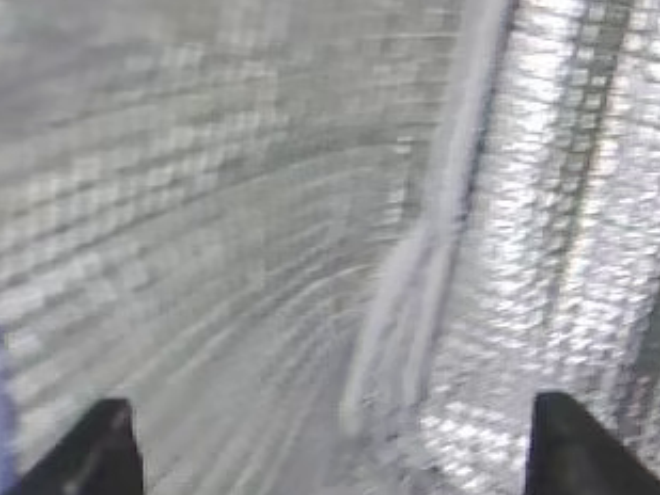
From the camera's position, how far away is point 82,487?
3.80 inches

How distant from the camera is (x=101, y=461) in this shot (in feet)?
0.33

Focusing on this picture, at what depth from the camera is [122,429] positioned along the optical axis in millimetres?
110

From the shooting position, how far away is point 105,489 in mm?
102
